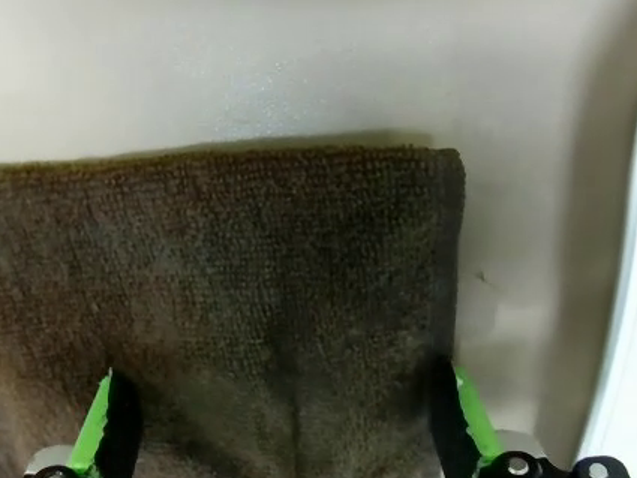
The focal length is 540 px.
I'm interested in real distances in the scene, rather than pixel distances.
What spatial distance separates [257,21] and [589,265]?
4.32 inches

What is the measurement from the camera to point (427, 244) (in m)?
0.134

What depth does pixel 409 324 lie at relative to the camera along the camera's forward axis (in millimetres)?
141

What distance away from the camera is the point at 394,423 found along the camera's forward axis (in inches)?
5.94

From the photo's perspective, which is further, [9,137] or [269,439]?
[269,439]

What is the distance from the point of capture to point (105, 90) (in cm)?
12.7

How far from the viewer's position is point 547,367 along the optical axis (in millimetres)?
153

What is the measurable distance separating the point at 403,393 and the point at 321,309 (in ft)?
0.116

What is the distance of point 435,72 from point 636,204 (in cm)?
5.6

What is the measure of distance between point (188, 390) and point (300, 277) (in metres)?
0.048

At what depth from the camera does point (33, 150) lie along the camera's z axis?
13.2cm

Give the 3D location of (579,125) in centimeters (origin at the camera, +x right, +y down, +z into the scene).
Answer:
(6.7, -2.8, 12.8)

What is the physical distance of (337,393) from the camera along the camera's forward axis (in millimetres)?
147

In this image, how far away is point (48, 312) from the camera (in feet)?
0.467

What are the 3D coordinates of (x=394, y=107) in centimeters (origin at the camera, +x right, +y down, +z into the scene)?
(1.9, -3.1, 12.8)

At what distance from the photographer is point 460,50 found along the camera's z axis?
0.123 m

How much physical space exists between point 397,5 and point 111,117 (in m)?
0.076

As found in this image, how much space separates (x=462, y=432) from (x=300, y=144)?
0.077 metres

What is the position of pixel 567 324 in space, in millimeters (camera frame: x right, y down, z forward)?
(73, 25, 148)

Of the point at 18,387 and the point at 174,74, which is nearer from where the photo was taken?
the point at 174,74
